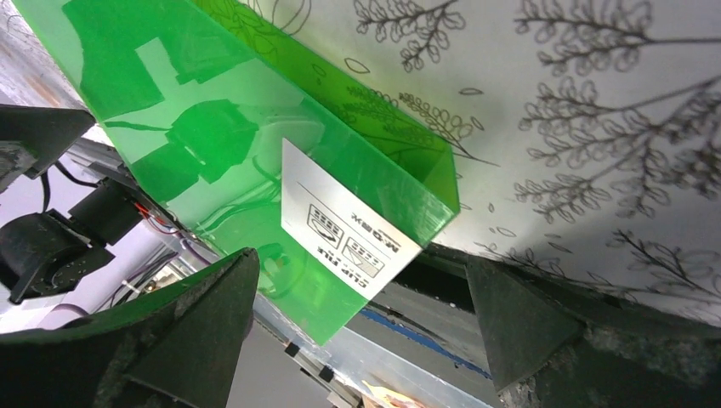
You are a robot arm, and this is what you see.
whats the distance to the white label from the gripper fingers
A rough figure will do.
23 mm
